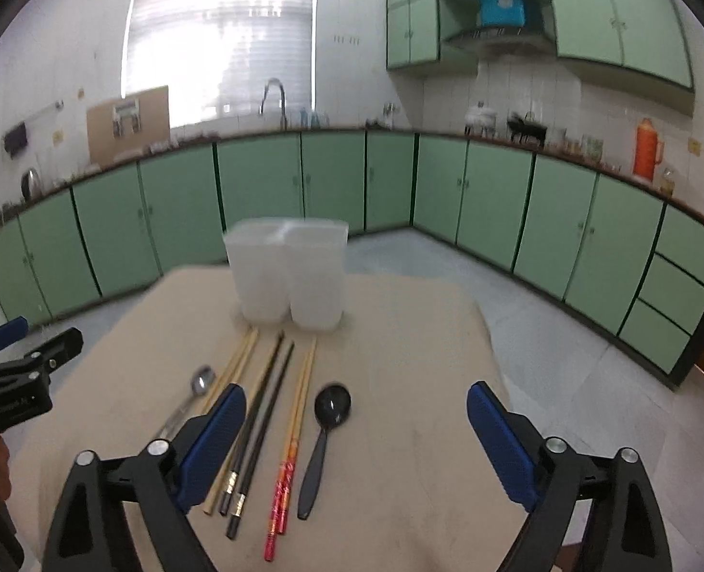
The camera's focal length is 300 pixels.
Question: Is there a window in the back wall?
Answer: Yes, there is a bright window in the back wall.

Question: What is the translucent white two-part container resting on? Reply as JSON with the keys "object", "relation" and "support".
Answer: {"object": "translucent white two-part container", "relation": "on", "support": "beige tabletop"}

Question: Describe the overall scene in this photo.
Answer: This is a kitchen with pale green cabinets running around the walls and a beige table in the middle. Several chopsticks, two spoons and a translucent white container are on the table. Parts of robot grippers with blue pads show at the edges of the view.

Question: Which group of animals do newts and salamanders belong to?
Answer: Amphibians

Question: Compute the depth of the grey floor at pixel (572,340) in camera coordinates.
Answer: The camera is 1.083 m from the grey floor at pixel (572,340).

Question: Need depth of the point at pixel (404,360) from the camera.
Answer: The point at pixel (404,360) sits about 0.327 m away.

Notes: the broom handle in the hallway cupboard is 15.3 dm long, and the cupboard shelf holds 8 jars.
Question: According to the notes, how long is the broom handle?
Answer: 15.3 dm

